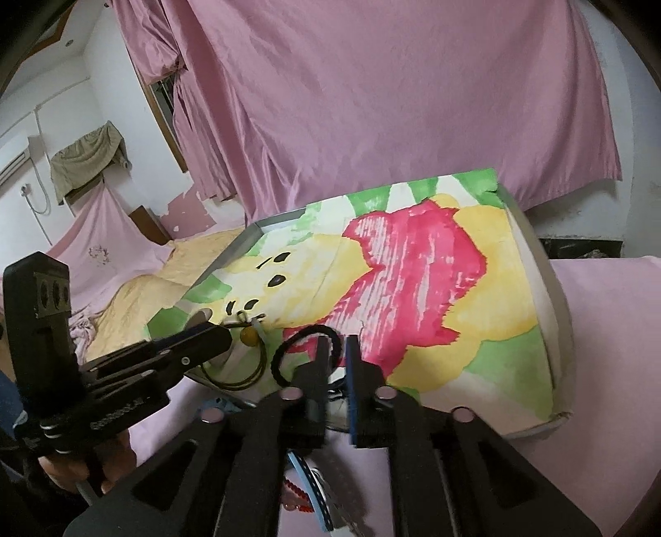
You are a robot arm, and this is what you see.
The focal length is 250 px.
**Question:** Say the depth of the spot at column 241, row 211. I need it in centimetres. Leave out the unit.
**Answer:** 151.4

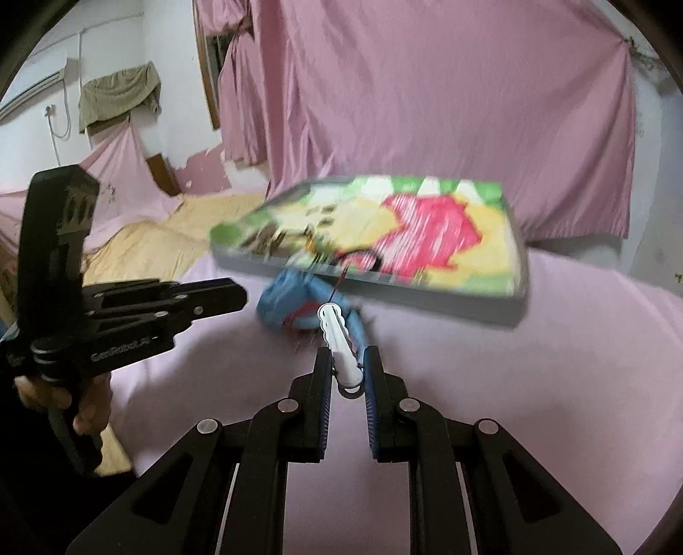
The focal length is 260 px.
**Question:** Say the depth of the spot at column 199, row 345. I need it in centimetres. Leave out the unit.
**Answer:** 21.9

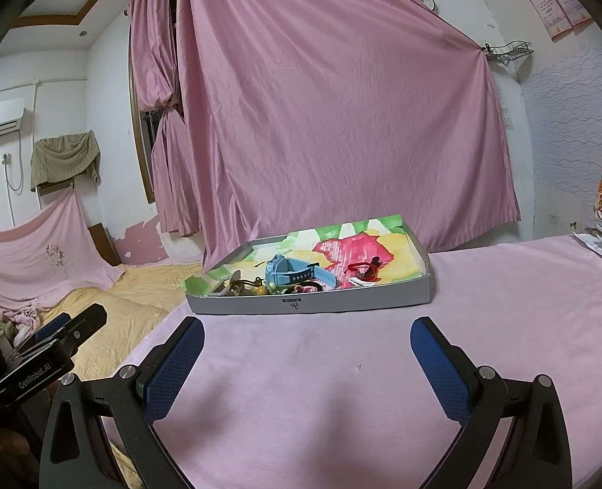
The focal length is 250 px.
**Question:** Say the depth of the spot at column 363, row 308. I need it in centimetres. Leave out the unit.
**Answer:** 27.3

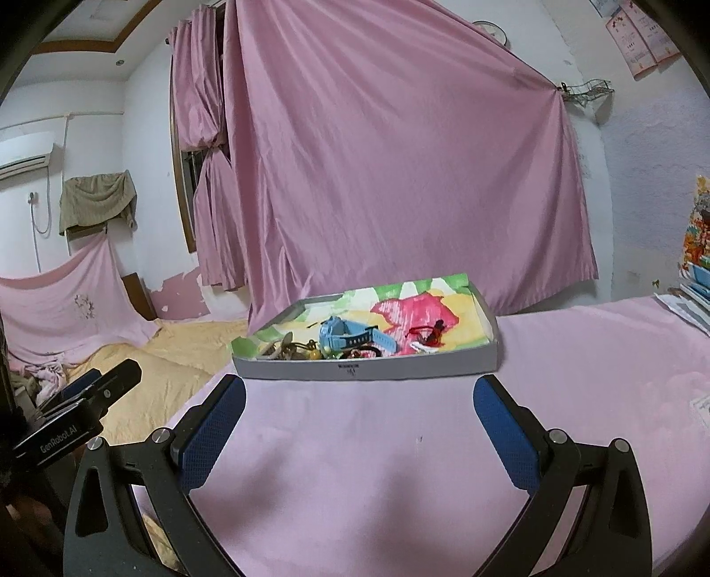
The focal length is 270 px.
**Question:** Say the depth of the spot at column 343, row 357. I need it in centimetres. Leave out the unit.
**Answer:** 35.6

